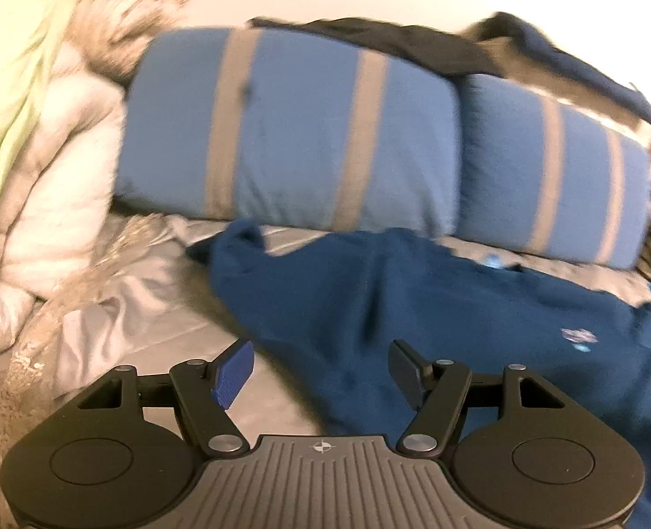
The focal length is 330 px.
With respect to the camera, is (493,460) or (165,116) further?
(165,116)

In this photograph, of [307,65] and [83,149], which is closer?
[83,149]

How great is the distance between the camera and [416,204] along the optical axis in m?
0.510

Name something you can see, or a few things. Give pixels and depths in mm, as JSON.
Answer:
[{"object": "dark blue shirt", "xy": [413, 311], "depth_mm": 358}]

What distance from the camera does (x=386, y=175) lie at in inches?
19.26

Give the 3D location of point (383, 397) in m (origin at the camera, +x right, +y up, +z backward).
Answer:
(0.050, -0.113, -0.260)

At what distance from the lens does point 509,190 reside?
0.510m

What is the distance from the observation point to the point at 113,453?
50 millimetres

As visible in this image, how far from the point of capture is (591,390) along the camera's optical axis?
264 mm

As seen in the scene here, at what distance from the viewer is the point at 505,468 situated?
48 mm

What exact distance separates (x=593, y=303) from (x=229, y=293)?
56.6 cm

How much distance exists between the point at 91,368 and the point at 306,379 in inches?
8.15

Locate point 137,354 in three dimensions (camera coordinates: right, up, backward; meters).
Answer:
(-0.186, -0.088, -0.277)

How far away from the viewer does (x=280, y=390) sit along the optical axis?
0.276 metres

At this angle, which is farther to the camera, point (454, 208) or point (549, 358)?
point (454, 208)

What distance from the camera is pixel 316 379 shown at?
266 millimetres

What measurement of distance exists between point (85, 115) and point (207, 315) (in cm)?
31.1

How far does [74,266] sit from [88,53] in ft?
1.090
